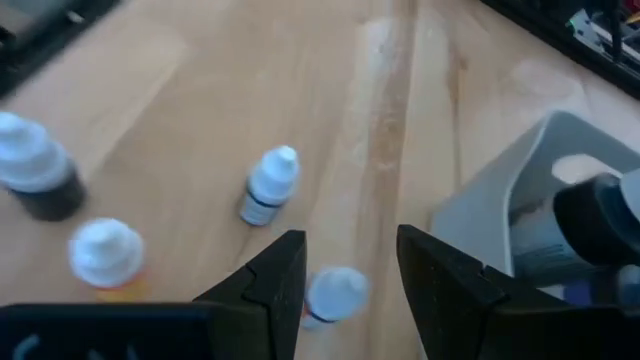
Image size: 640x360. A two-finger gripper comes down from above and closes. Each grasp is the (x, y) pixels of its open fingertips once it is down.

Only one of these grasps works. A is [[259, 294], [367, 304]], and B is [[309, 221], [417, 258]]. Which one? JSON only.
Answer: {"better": "A", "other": "misses"}

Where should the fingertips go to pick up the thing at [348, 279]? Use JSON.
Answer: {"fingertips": [[298, 254], [335, 359]]}

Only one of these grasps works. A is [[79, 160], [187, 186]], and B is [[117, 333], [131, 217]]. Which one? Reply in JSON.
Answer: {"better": "B", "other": "misses"}

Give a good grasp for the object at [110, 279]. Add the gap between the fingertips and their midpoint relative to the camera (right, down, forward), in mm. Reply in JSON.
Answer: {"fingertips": [[46, 307], [176, 241]], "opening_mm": 39, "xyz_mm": [-66, 29, 105]}

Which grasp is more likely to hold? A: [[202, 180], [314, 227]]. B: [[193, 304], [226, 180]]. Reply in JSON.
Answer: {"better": "A", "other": "slips"}

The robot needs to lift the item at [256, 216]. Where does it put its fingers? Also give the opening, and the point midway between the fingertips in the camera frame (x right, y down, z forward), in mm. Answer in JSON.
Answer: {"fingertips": [[221, 186], [302, 210]], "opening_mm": 35, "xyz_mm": [-24, 7, 137]}

